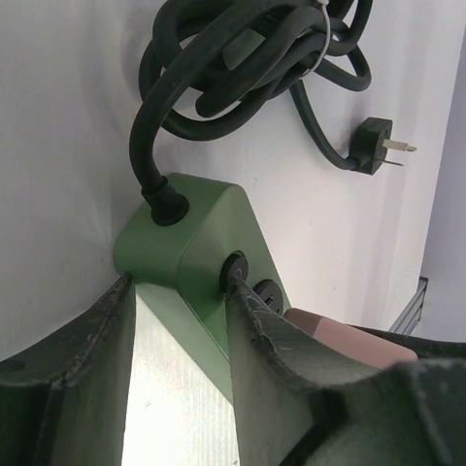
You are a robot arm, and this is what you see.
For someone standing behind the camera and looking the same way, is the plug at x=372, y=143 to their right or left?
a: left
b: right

b

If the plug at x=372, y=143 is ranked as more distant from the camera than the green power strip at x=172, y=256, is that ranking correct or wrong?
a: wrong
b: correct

b

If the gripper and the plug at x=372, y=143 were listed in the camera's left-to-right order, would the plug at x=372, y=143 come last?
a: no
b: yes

b

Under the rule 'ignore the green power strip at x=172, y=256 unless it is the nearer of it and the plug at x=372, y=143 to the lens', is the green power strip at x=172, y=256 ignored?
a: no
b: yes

a

